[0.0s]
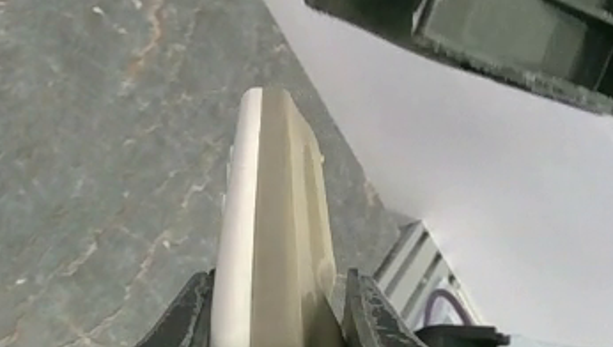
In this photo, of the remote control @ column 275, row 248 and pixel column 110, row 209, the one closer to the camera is the remote control @ column 275, row 248.
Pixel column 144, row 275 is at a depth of 515 mm.
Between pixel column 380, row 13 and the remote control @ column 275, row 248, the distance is 130 mm.
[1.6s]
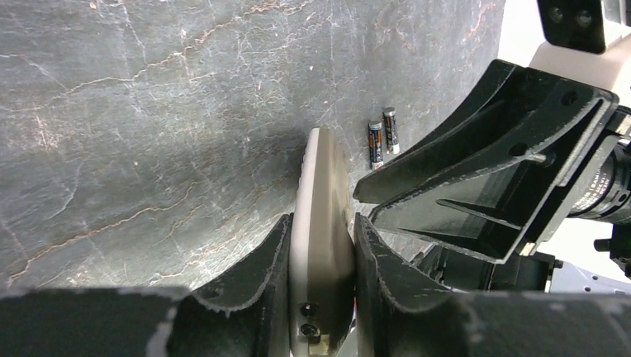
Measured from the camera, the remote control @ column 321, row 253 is 106 mm away.
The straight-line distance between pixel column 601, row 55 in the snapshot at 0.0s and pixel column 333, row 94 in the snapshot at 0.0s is 597 mm.
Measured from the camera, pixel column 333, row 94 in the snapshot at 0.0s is 820 mm away.
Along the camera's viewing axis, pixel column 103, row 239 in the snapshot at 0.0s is 500 mm out.
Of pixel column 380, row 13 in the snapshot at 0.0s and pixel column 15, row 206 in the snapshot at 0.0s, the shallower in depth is pixel column 380, row 13 in the snapshot at 0.0s.
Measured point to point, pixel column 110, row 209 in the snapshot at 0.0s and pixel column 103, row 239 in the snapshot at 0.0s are 24 mm apart.
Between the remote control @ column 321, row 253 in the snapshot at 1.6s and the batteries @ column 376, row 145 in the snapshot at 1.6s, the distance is 197 mm.
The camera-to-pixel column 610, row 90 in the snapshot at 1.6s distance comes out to 171 mm.
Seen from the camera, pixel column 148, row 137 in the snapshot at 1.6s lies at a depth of 140 mm.
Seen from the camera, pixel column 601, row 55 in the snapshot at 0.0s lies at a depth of 227 mm.
